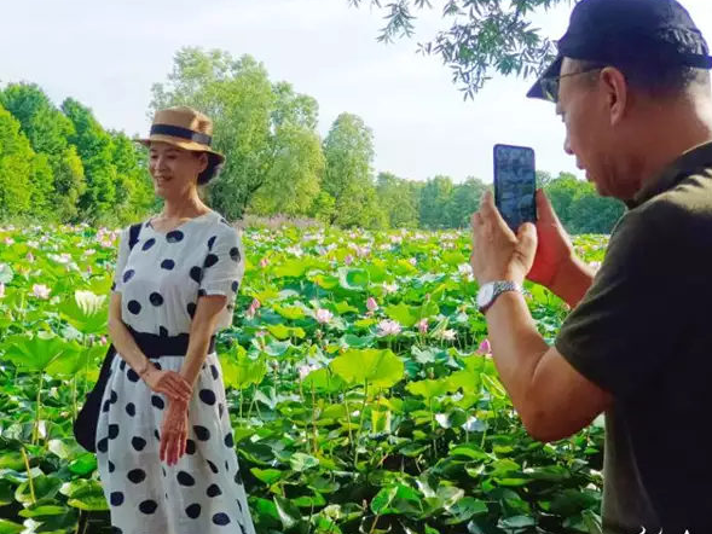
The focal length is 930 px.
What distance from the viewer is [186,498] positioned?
2306 mm

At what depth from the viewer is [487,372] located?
12.6 ft

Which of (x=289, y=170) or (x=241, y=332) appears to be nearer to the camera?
(x=241, y=332)

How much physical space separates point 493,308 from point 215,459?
122cm

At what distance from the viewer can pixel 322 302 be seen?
5924 mm

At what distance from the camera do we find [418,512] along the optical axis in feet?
9.98

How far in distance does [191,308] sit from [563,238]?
1.05m

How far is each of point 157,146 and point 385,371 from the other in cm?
126

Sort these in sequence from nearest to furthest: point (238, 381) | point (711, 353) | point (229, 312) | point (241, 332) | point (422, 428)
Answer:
point (711, 353) → point (229, 312) → point (238, 381) → point (422, 428) → point (241, 332)

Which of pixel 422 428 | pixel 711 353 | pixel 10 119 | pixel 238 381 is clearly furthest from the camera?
pixel 10 119

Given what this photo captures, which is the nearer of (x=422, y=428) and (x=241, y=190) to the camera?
(x=422, y=428)

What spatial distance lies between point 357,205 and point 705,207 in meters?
62.8

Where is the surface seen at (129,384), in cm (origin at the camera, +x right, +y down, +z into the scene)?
(-57, 30, 235)

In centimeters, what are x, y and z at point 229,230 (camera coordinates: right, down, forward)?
(-32, -9, 232)

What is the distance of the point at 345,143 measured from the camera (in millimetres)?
64689

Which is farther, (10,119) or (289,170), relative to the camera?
(10,119)

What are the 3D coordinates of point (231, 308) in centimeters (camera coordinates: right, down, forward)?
(-31, 10, 233)

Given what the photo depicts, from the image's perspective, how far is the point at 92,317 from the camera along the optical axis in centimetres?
321

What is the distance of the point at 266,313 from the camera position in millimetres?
5651

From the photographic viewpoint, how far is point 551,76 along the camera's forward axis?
1322mm

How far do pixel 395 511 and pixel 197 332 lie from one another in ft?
3.62

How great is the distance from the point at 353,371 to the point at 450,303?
2.98 m

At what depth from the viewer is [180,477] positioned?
2.30m
